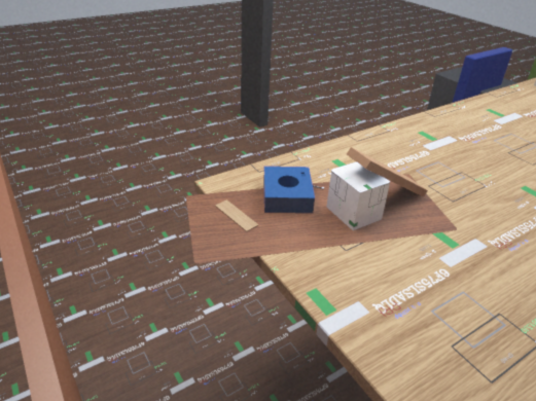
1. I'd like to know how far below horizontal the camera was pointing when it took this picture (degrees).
37 deg
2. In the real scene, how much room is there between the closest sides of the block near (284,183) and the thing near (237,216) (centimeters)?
3.8cm
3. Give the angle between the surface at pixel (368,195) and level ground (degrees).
89 deg
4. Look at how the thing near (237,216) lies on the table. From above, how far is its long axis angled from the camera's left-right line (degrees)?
49 deg
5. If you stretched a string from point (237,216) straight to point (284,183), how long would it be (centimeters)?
14.4cm
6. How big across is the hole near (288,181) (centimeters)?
4.7cm
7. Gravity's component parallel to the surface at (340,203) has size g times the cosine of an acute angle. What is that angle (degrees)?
0 deg
